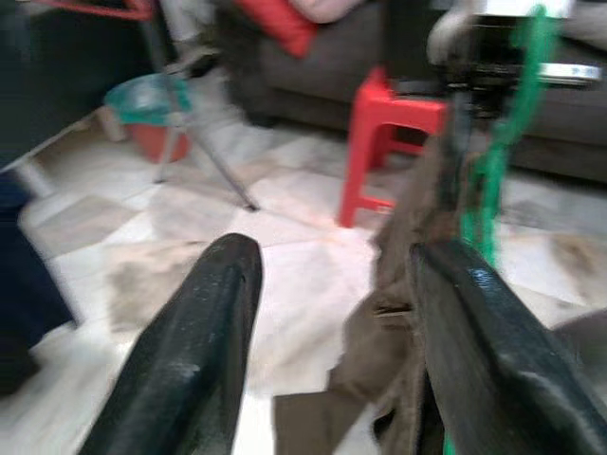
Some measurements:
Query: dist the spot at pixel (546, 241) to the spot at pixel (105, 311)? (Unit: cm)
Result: 123.3
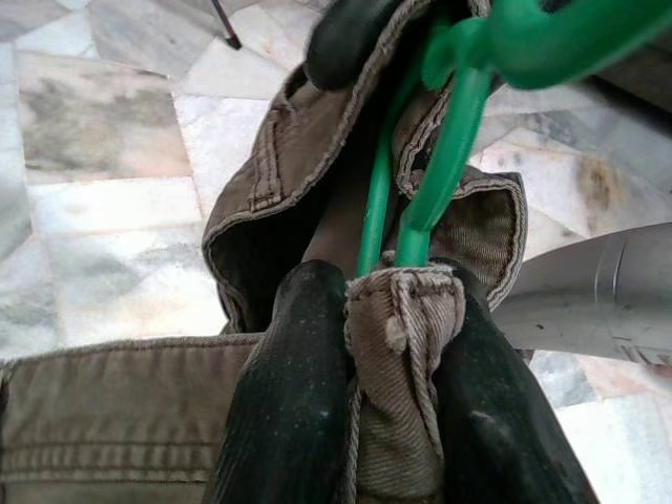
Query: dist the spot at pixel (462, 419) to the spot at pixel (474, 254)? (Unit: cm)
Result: 6.3
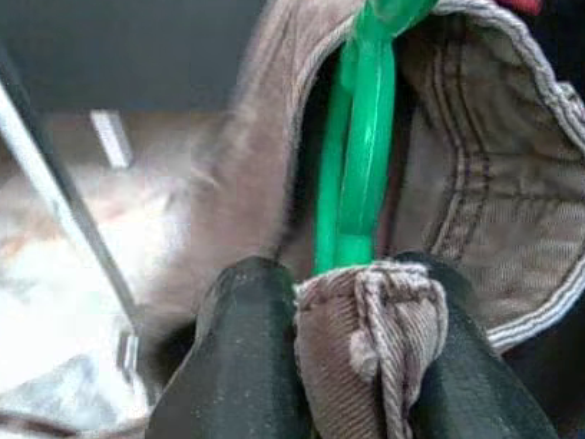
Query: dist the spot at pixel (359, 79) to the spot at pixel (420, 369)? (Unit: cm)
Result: 4.8
